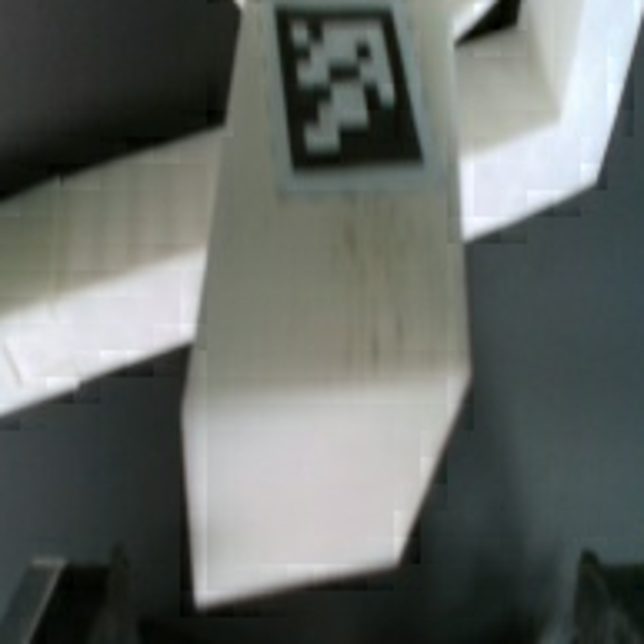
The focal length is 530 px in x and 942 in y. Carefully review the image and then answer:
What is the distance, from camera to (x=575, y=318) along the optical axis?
0.863ft

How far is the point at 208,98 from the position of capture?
0.165 metres

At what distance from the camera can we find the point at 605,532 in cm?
39.1

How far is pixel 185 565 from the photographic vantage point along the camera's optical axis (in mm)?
280

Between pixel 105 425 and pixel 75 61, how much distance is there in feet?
0.320

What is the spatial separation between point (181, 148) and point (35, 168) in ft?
0.144

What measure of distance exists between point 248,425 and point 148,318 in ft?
0.329

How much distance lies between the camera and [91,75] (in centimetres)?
15.3

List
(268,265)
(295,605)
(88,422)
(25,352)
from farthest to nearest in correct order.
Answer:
1. (295,605)
2. (88,422)
3. (25,352)
4. (268,265)

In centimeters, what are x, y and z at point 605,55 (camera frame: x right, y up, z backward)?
(8.2, 4.3, -15.3)

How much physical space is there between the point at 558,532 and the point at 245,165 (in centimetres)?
36.0

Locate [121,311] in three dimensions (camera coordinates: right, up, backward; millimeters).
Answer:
(-58, 2, -153)

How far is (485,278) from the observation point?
0.234 m

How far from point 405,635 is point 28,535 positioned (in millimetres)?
259

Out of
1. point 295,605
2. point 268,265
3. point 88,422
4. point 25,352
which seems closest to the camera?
point 268,265

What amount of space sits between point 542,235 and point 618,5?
0.089m

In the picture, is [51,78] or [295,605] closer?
[51,78]

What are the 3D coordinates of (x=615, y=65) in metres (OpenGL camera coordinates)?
(0.086, 0.042, -0.155)

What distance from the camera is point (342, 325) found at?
0.222 ft

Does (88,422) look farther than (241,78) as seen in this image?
Yes

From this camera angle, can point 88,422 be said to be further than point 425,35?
Yes

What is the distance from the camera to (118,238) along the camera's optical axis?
6.05 inches

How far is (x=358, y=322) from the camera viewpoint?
0.068 metres
